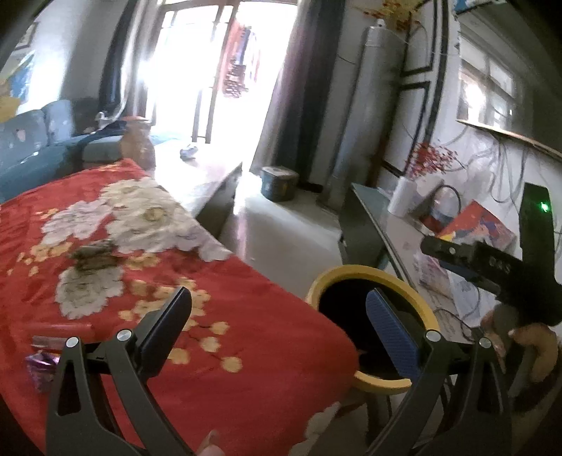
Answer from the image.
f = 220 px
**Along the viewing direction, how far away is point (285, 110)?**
~1.701 metres.

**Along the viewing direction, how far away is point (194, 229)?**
~0.304 metres.

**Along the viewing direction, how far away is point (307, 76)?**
~1.522 metres.

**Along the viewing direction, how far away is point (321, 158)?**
~1.962 metres.

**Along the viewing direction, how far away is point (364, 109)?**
~1.417 metres.

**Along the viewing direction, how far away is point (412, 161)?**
~0.923 metres.

